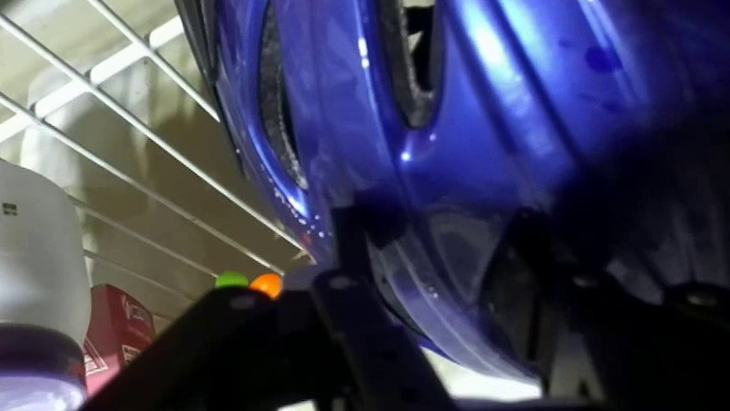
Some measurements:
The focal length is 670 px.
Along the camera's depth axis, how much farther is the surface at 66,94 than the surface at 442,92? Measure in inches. 4.1 inches.
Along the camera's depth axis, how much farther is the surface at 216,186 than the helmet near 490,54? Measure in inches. 7.8 inches.
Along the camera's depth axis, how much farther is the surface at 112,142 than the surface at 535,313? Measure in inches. 4.9 inches.
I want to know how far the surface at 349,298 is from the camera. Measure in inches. 4.7 inches.
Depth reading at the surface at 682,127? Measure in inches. 4.7 inches.
